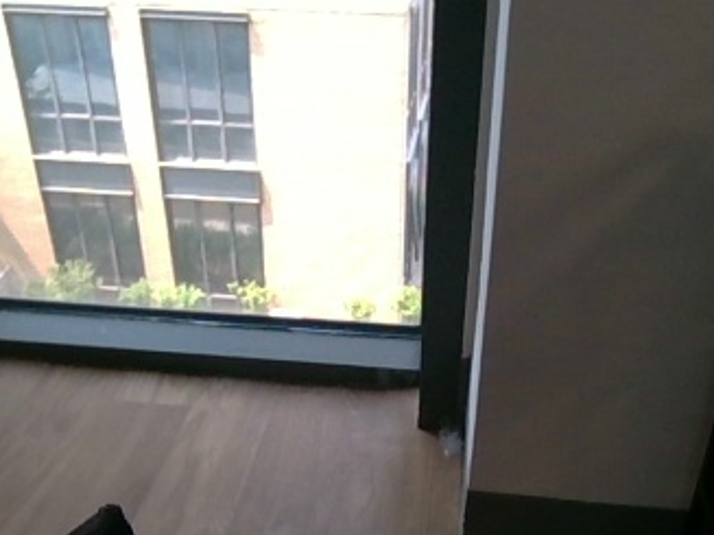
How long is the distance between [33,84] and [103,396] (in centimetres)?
36.9

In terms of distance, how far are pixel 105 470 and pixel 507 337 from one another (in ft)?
1.601

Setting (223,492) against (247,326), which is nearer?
(223,492)

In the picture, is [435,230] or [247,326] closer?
[435,230]

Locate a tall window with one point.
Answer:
(121, 57)

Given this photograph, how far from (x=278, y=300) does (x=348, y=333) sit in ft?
0.322

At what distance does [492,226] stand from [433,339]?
30.7cm

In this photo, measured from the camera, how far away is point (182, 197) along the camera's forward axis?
1.075 m

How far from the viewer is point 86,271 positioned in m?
1.156

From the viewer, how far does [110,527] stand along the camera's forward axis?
9.1 centimetres

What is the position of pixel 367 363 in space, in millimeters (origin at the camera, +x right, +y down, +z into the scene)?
(14, 117, 1044)

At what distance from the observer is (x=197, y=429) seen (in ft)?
3.165

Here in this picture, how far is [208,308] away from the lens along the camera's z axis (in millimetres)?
1137

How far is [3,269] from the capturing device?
1.184m

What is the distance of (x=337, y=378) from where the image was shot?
1047 millimetres

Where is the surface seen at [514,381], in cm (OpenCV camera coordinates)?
(11.8, 8.5, 64.1)

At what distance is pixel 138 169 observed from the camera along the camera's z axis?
3.512 feet
